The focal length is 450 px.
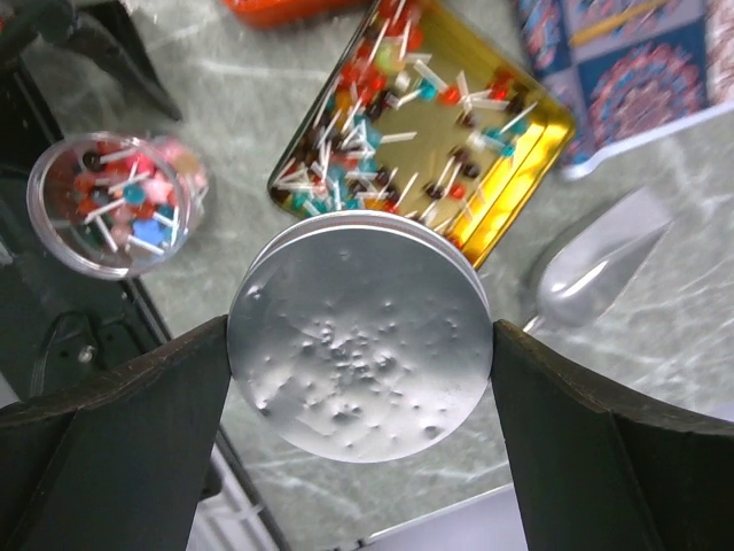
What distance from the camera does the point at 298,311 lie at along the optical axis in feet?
0.437

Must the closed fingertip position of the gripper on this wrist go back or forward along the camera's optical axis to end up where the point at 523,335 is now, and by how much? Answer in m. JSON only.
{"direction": "back", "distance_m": 0.025}

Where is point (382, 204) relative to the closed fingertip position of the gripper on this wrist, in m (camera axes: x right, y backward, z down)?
(0.011, -0.214, -0.073)

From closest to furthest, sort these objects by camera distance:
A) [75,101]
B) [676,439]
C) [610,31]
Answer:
[676,439], [75,101], [610,31]

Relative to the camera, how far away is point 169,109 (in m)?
0.310

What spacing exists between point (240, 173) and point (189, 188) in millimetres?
54

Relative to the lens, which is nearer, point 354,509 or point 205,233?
point 205,233

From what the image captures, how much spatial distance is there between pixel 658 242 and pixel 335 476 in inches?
15.11

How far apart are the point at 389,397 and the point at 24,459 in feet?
0.319

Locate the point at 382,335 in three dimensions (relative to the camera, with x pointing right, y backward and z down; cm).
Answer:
(0.2, -13.6, 1.9)

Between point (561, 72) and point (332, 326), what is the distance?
0.321 metres

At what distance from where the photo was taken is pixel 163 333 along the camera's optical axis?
389 mm

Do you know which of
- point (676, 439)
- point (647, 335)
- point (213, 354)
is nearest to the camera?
point (676, 439)

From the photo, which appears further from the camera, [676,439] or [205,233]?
[205,233]

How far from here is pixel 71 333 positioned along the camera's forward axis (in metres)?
0.368

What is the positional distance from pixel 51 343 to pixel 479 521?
1.547 ft

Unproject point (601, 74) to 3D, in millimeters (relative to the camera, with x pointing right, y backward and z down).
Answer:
(185, -366, -163)

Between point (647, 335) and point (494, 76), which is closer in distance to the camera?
point (494, 76)

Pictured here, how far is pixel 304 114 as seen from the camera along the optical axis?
1.132ft

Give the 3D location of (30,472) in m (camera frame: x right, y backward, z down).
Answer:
(-0.048, -0.062, 0.028)

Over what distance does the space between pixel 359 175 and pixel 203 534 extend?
402 mm

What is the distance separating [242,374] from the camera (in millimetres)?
140

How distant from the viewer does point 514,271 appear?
41.8 cm

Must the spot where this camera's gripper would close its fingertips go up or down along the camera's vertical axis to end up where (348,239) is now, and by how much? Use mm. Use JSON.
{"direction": "up", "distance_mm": 28}

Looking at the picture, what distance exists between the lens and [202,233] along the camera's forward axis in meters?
0.363

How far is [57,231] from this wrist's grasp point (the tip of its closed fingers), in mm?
224

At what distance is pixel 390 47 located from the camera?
1.071ft
